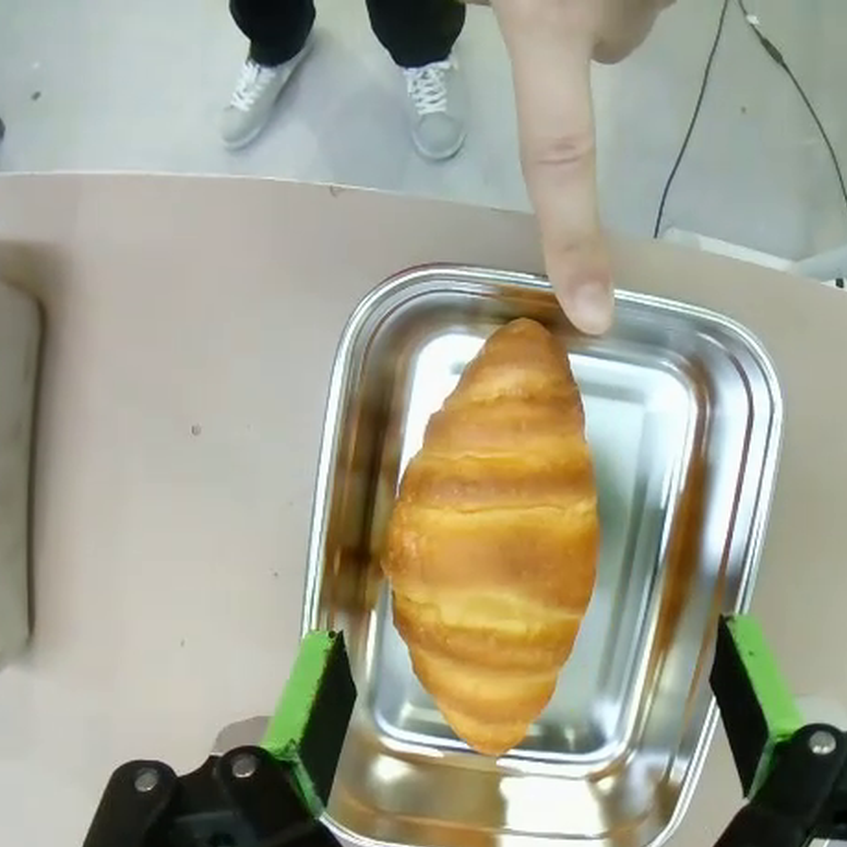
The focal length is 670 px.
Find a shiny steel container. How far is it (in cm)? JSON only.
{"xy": [678, 388], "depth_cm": 22.7}
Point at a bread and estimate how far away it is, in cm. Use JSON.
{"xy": [489, 558], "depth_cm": 18.7}
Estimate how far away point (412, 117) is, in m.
0.979
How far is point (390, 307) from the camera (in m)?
0.179
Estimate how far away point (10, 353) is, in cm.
20.1
